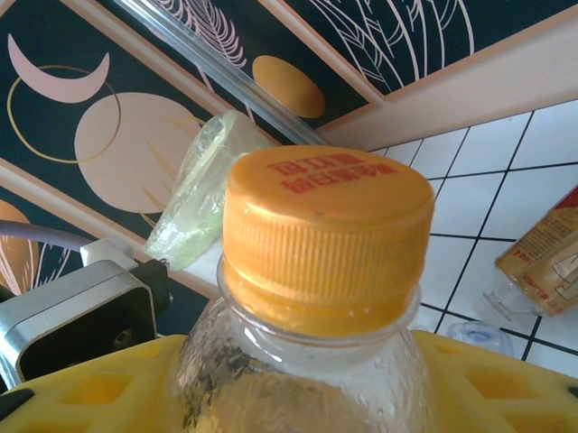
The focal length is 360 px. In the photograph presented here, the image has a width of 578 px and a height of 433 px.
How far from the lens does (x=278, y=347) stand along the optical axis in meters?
0.07

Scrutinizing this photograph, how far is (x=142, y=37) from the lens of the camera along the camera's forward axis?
73.2 cm

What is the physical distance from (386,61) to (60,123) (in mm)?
604

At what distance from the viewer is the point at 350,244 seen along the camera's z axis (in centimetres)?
5.7

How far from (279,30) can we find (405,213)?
2.078 ft

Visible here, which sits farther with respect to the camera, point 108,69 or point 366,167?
point 108,69

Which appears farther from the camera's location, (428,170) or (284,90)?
(284,90)

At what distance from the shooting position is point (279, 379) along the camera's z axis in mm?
63

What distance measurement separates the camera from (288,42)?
0.62 meters

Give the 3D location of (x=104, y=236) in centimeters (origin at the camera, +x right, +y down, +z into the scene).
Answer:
(-36.8, 3.3, 70.8)

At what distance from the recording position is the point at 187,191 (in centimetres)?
44.5

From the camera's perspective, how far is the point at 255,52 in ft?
2.29

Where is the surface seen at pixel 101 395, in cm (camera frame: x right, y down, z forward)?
(-3.8, 3.6, 7.2)

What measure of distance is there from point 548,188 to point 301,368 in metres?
0.44

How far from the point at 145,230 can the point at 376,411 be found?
74.6 cm

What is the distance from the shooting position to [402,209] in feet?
0.20

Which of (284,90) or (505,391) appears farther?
(284,90)

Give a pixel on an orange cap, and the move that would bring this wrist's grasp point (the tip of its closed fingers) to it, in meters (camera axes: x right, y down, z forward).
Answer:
[330,226], offset (0.004, -0.033, -0.037)
